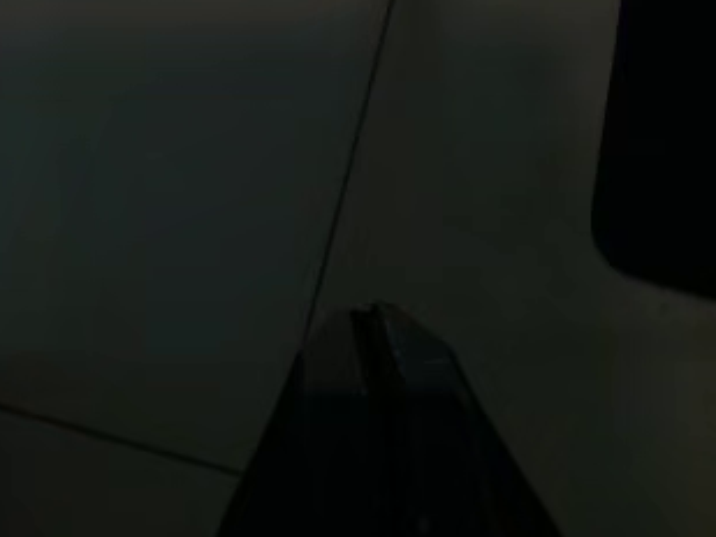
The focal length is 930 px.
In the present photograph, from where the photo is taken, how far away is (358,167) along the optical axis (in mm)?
725

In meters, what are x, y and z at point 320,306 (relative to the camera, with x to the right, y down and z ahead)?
(-0.028, 0.028, 0.683)

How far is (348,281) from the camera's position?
0.694 m

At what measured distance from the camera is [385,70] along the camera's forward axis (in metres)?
0.757

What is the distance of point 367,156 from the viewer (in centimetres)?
72.9

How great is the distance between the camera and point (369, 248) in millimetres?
705

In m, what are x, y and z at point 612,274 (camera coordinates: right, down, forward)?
(0.197, 0.004, 0.735)

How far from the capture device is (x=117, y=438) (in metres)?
0.619

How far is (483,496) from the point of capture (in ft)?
0.242

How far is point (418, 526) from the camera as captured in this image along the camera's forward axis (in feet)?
0.232

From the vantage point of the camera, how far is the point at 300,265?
0.690 m
